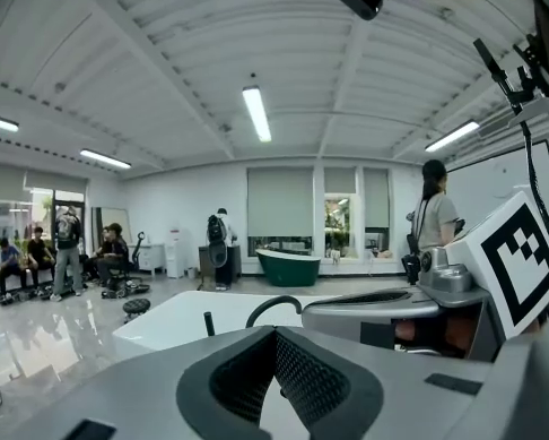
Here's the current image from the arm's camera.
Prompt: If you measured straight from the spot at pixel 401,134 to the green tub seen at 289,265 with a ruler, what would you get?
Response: 3.373 m

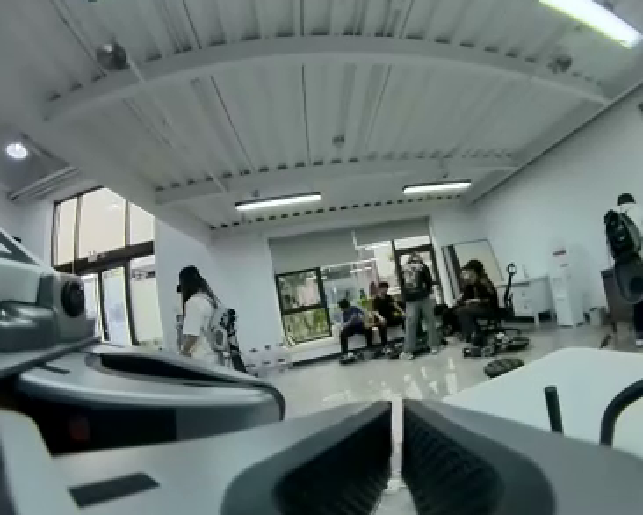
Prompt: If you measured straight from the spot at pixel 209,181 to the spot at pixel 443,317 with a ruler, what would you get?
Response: 4.420 m

